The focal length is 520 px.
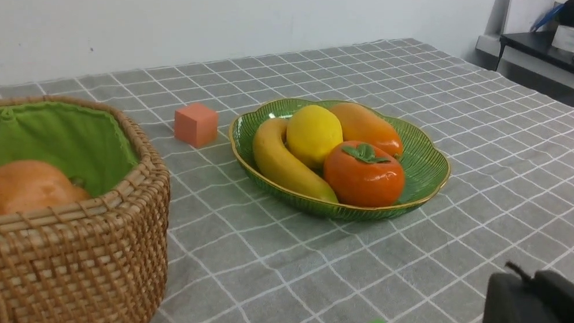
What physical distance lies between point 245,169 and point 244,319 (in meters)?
0.18

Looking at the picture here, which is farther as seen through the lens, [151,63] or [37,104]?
[151,63]

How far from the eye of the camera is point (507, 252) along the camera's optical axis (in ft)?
1.81

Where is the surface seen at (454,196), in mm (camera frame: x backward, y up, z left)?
(-637, -43, -208)

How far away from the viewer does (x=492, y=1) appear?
4.674 ft

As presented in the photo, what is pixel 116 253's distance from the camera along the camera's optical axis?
0.32 metres

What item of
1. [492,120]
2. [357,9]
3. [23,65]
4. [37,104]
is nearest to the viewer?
[37,104]

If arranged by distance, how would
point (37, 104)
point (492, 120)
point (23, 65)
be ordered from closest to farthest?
point (37, 104) → point (23, 65) → point (492, 120)

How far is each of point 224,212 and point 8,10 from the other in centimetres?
40.7

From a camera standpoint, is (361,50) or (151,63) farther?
(361,50)

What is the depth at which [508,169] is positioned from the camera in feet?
2.39

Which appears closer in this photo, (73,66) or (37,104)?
(37,104)

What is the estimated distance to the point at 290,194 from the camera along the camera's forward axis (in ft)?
1.71

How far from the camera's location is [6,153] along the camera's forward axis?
0.41 meters

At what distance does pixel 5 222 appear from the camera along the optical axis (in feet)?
0.93

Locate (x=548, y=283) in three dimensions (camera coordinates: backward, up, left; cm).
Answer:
(-10.3, -2.5, -5.3)

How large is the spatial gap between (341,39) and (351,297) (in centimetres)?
77.7

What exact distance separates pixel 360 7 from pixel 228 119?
0.52 meters

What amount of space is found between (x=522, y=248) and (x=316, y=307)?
0.26 metres

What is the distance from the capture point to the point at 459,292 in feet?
1.59

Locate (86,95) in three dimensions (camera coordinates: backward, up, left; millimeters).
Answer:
(-744, 90, 273)

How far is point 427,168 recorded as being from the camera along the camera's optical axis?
2.033 ft

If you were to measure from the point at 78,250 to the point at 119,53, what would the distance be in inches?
22.79
